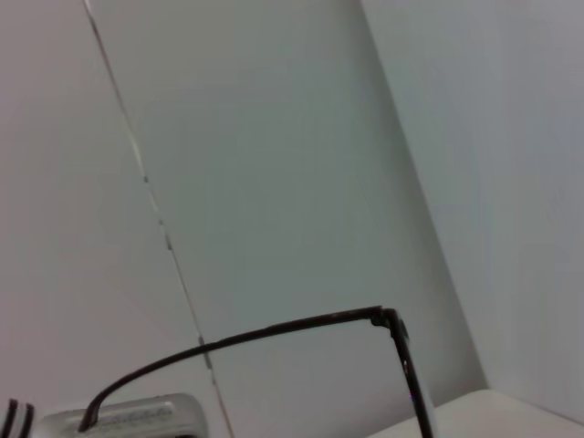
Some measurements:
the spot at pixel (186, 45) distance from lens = 72.4 centimeters
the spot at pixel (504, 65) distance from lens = 59.3 centimeters
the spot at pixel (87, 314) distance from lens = 68.1 centimeters
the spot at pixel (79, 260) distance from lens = 68.2 centimeters
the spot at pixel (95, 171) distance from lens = 68.9 centimeters
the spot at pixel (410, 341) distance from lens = 79.3 centimeters
